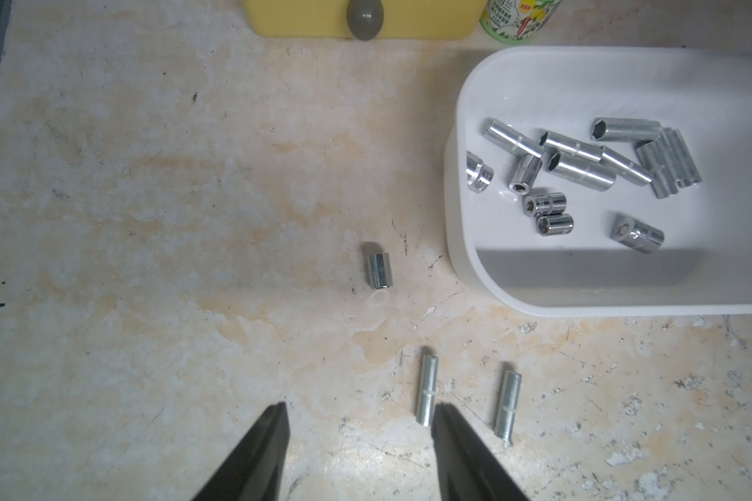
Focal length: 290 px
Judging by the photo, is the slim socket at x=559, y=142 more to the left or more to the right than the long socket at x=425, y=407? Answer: right
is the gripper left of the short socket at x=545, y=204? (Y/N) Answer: Y
